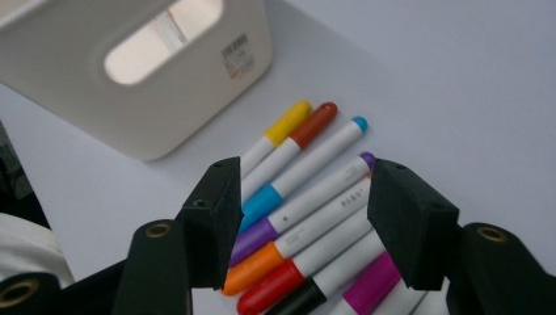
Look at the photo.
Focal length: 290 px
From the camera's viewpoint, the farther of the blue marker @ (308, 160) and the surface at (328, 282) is the blue marker @ (308, 160).
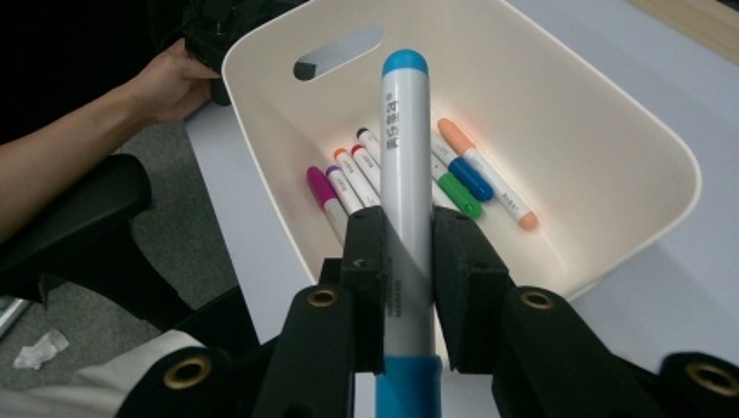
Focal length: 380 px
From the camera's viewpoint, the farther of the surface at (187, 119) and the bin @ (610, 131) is the surface at (187, 119).
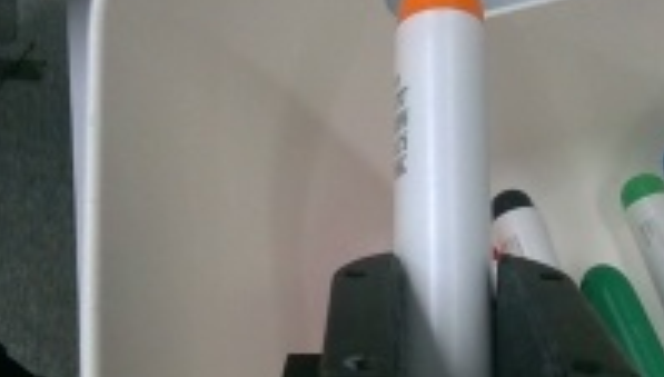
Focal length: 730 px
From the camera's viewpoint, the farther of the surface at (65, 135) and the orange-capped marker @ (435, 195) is the surface at (65, 135).
